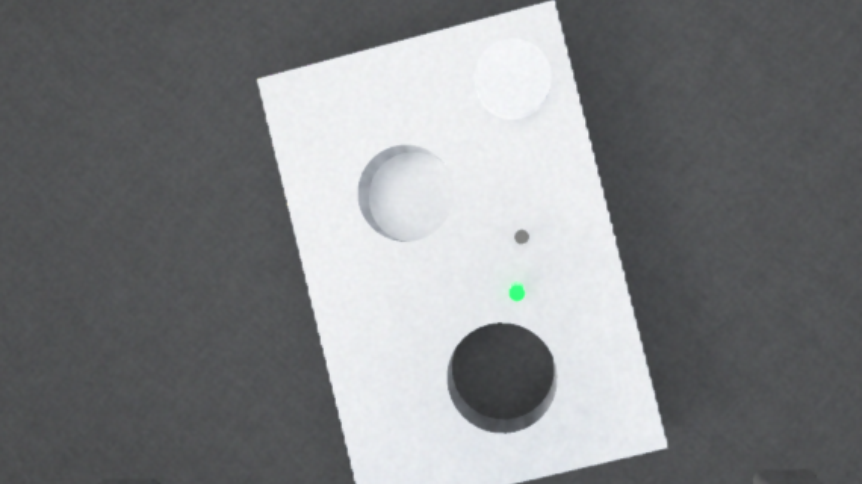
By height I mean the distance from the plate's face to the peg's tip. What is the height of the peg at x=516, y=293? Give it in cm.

3.2

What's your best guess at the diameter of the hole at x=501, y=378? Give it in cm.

5.2

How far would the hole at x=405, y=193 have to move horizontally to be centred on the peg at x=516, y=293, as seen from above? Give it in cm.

6.9

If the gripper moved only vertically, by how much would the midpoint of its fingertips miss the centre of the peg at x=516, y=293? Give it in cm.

2.1

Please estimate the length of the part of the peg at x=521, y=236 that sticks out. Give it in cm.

1.0

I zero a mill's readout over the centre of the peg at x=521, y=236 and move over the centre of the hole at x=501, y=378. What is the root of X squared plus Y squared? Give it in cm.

6.7

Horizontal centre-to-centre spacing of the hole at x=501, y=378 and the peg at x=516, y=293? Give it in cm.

4.2

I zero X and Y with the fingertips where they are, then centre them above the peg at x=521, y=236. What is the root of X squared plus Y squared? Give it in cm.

4.5

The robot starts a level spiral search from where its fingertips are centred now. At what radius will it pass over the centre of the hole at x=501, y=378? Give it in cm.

2.2

